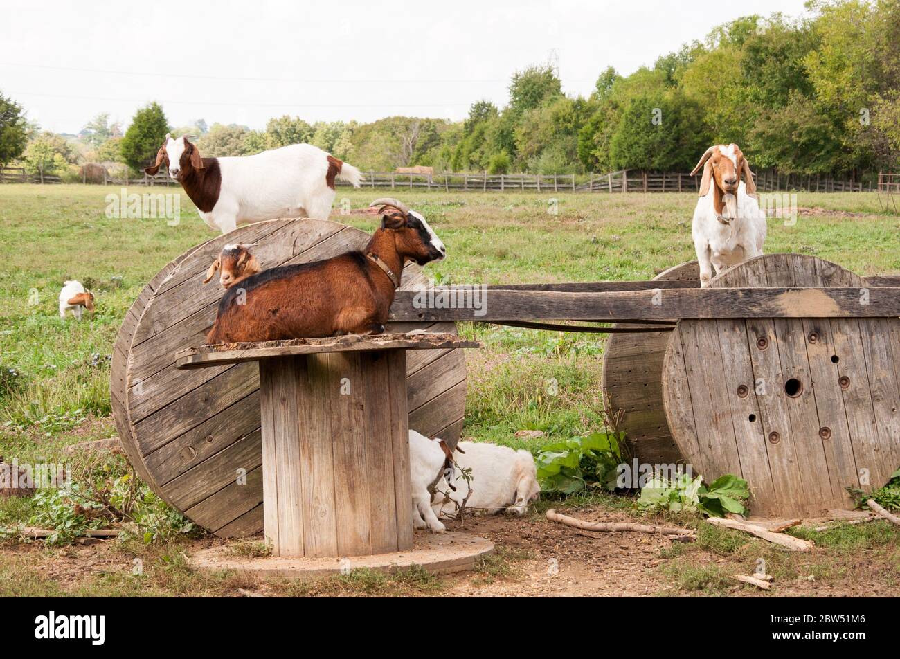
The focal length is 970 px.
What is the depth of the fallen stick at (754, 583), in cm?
564.8
